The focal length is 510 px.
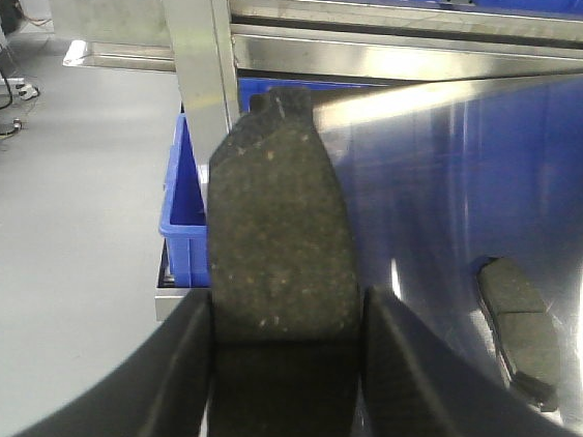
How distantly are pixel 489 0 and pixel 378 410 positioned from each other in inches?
25.60

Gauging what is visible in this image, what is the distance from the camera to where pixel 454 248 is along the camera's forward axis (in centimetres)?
39.6

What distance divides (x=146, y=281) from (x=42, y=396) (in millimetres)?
346

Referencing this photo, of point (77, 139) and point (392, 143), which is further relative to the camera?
point (77, 139)

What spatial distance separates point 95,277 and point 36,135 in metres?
0.76

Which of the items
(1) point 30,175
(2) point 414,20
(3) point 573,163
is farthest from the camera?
(1) point 30,175

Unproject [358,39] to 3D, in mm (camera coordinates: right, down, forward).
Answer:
(74, -195, 550)

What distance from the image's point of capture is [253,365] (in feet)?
0.36

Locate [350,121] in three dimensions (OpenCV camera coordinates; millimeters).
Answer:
(61, -100, 525)

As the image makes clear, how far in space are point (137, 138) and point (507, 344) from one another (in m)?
1.67

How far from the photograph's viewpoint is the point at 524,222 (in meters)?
0.42

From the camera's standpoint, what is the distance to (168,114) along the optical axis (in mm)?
1913

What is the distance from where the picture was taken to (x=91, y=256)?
55.84 inches

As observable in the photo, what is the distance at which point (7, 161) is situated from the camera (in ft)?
5.66

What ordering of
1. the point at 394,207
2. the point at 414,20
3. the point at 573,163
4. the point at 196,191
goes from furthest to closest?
the point at 196,191 → the point at 414,20 → the point at 573,163 → the point at 394,207

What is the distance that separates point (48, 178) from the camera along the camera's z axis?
1660 millimetres

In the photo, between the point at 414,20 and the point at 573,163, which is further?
the point at 414,20

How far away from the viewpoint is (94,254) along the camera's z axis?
142.4 centimetres

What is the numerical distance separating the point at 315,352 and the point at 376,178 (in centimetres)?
36.1

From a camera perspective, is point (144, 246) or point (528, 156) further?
point (144, 246)

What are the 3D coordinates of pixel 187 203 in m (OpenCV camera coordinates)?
(-0.193, -0.028, 0.954)

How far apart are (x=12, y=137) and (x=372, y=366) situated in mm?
2015

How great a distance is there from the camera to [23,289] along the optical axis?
4.412 feet
